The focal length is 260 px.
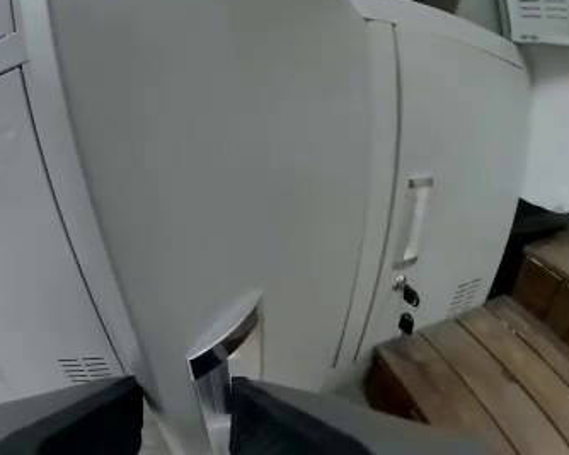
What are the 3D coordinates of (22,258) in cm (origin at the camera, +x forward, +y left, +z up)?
(16.1, 24.5, -2.5)

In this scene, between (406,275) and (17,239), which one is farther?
(406,275)

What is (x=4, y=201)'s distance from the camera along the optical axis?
140 millimetres

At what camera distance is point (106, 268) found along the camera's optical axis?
19.8 centimetres

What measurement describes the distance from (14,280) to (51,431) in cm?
25.3

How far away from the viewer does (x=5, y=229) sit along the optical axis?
146 mm

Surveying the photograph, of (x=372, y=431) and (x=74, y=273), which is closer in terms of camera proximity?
(x=372, y=431)

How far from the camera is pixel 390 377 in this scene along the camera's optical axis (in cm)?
34.0

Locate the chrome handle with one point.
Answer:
(220,348)

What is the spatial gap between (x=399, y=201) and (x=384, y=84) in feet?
0.38

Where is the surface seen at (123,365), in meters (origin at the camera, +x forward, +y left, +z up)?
(0.244, 0.186, -0.171)

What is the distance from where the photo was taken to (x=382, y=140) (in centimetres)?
25.1

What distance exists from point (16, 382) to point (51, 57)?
1.403ft

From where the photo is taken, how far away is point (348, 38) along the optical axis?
8.22 inches

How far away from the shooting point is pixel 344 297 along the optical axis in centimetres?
30.7

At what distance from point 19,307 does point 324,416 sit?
1.030 feet

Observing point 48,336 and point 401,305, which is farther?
point 401,305

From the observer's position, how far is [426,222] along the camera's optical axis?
1.028 feet
